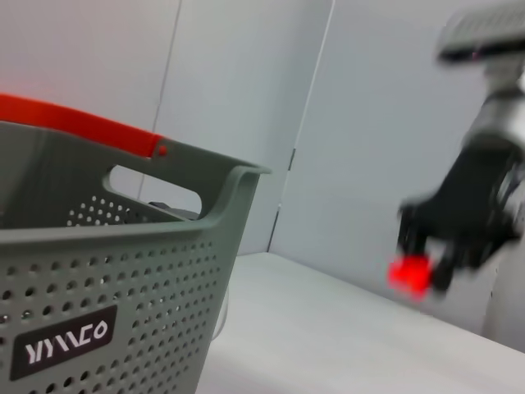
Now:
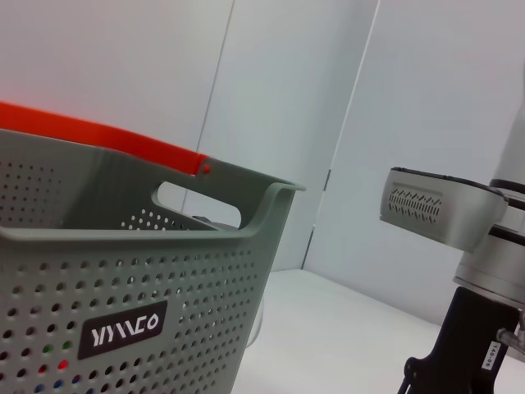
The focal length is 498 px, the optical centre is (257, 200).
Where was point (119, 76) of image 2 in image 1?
[62, 49]
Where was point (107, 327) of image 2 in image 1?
[44, 341]
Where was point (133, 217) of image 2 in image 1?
[83, 205]
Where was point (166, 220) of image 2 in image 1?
[119, 207]
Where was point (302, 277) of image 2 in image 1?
[268, 260]
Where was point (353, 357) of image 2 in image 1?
[322, 343]
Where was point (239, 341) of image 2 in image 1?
[203, 339]
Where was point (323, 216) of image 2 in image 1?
[288, 196]
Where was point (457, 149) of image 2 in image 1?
[422, 126]
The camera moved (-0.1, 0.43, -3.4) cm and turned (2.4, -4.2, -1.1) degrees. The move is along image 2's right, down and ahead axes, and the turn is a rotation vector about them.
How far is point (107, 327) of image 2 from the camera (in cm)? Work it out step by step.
Same point in image 1: (44, 341)
Lens distortion: small
With the camera's turn undone = (44, 341) rotated by (-2.4, 4.2, 1.1) degrees = (81, 356)
Parallax in y = 356 - 327 = 29 px
Pixels from centre = 356 - 200 = 156 px
Depth = (focal length · move down - pixels from centre · move ahead) / parallax = (498 · 0.43 - 156 · (-3.4)) / 29 = (214.14 - (-530.4)) / 29 = 744.54 / 29 = 25.7 cm
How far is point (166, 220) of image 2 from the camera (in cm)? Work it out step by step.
Same point in image 1: (119, 207)
Lens distortion: small
With the camera's turn undone = (119, 207) rotated by (-2.4, 4.2, 1.1) degrees = (157, 225)
Parallax in x = 157 - 166 = -9 px, too small to triangulate
Depth ≈ 50.6 cm
